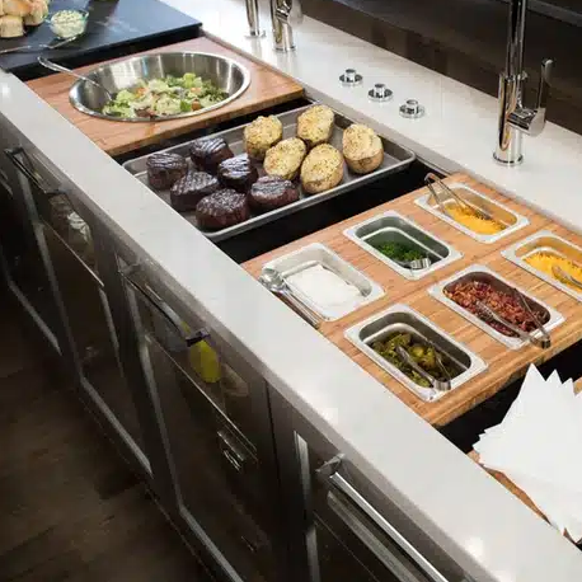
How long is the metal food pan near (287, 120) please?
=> 0.46 metres.
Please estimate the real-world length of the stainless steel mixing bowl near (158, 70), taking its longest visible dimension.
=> 0.34 metres.
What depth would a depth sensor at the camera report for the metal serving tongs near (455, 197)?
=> 1.92 metres.
